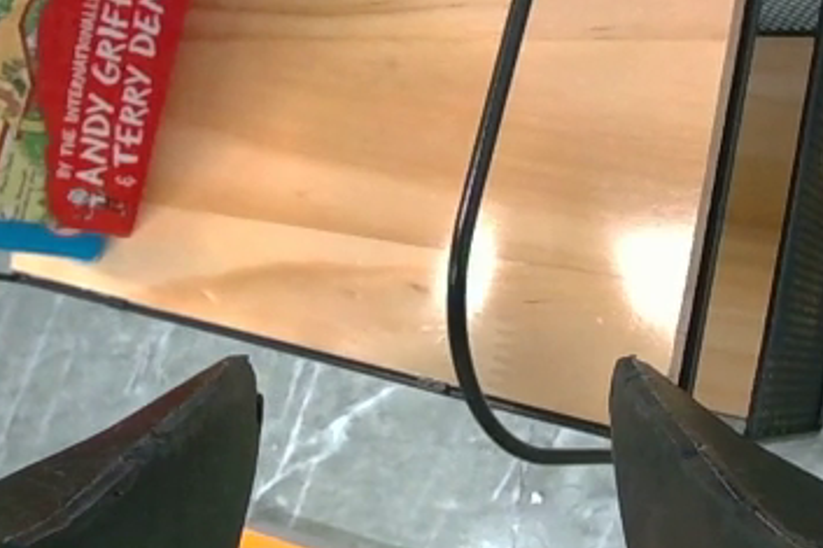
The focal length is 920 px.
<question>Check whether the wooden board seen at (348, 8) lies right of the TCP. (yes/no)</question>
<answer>no</answer>
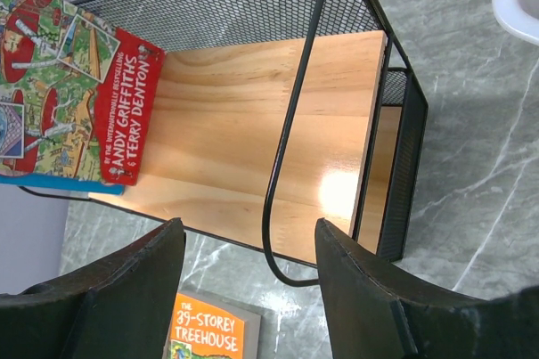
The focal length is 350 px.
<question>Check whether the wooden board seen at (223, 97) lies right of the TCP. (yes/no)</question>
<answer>no</answer>
